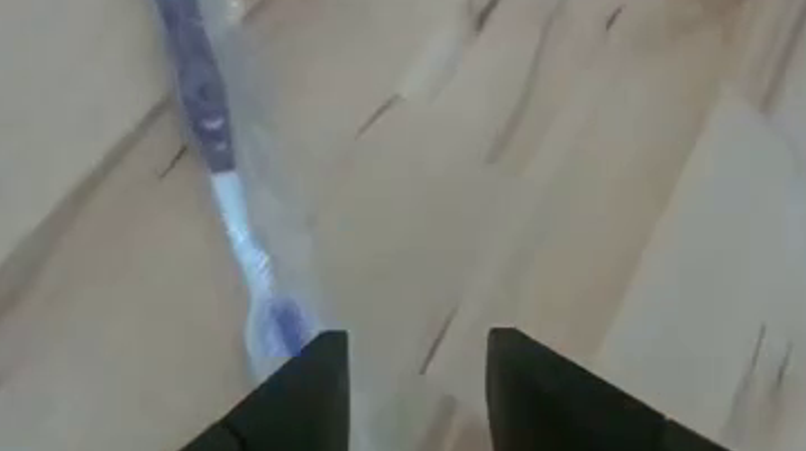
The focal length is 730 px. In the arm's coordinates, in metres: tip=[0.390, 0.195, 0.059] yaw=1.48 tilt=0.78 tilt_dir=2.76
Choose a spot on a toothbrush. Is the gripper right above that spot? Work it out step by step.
Toothbrush: pixel (277, 321)
Where the gripper would land: (323, 418)
Offset right in the picture ≈ -0.012 m
Offset up in the picture ≈ 0.022 m
Picture right, in the arm's axes = (cos(yaw), sin(yaw)) = (cos(1.48), sin(1.48)) = (0.091, 0.996)
Picture up, in the arm's axes = (-sin(yaw), cos(yaw)) = (-0.996, 0.091)
Move = offset right × picture right + offset up × picture up = -0.012 × (0.091, 0.996) + 0.022 × (-0.996, 0.091) = (-0.023, -0.010) m
New position = tip + move = (0.390, 0.195) + (-0.023, -0.010) = (0.367, 0.185) m
Length of the move = √((-0.023)² + (-0.010)²) = 0.025 m
Lined up (within 0.02 m)? 0.025 ≥ 0.02, so no
